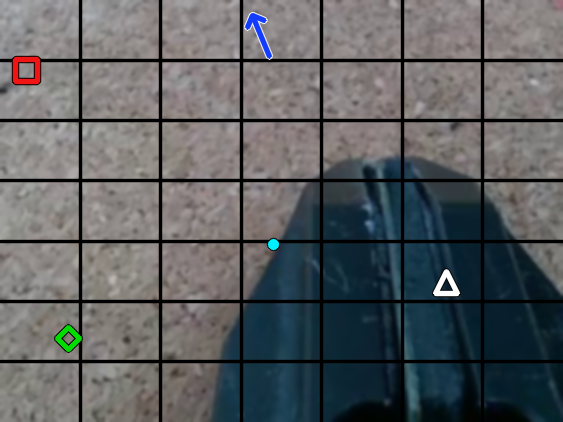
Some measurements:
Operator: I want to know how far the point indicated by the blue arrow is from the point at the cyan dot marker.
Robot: about 4.9 cm
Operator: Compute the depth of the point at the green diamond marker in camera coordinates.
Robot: about 10.4 cm
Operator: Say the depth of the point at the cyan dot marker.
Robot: about 10.8 cm
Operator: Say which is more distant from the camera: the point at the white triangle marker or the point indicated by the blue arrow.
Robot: the point indicated by the blue arrow
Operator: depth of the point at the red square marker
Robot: about 13.2 cm
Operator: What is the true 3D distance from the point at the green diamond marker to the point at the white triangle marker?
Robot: about 5.7 cm
